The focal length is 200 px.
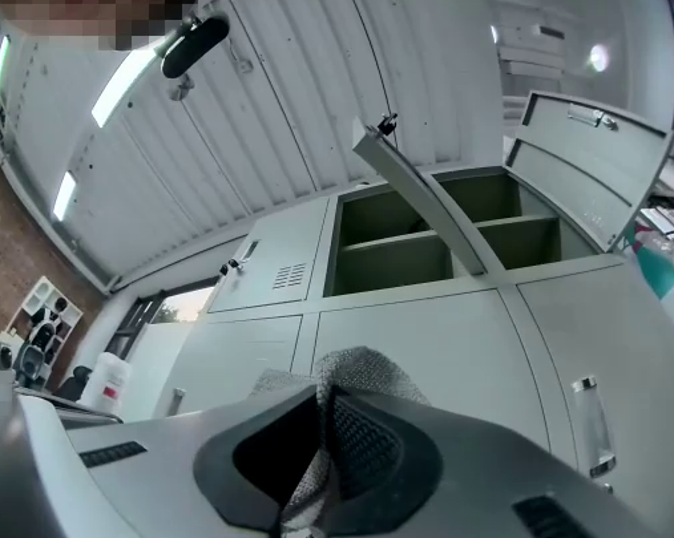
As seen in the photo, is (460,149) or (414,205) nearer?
(414,205)

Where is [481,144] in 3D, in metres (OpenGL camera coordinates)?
(1.053, 0.925, -1.177)

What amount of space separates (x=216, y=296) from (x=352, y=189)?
517mm

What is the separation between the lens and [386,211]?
64.4cm

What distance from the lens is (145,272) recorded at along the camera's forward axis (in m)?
2.317

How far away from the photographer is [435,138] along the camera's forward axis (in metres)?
1.388

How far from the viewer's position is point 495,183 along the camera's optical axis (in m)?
0.538

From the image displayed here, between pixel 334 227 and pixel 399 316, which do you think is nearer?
pixel 399 316

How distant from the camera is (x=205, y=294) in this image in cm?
206.1

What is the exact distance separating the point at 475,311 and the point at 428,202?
14.9cm

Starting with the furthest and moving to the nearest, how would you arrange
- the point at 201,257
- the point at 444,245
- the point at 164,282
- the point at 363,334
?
1. the point at 164,282
2. the point at 201,257
3. the point at 444,245
4. the point at 363,334

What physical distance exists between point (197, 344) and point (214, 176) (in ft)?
6.035

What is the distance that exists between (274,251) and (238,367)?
0.991ft

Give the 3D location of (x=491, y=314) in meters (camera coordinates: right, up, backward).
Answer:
(0.196, -0.054, -0.216)

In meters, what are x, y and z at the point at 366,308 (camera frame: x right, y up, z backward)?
(0.042, -0.057, -0.284)

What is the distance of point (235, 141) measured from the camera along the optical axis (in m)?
1.411

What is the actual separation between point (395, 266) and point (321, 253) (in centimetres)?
20.2

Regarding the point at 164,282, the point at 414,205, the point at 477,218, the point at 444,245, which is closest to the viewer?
the point at 414,205

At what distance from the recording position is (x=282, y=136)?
1.407m

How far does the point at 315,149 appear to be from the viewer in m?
1.497

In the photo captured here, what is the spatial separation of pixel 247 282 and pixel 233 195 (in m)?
1.707

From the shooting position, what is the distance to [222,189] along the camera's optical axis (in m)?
1.701

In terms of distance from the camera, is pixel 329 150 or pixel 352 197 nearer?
pixel 352 197
